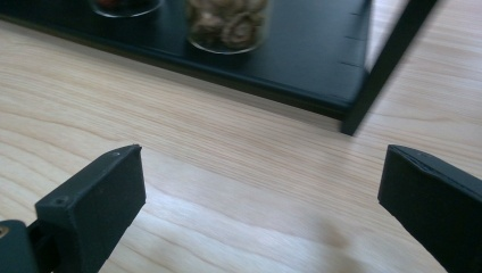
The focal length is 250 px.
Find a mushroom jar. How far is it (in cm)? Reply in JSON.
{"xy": [226, 22], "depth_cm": 16.5}
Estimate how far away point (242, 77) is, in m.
0.157
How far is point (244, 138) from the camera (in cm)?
14.3
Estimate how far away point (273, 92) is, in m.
0.153
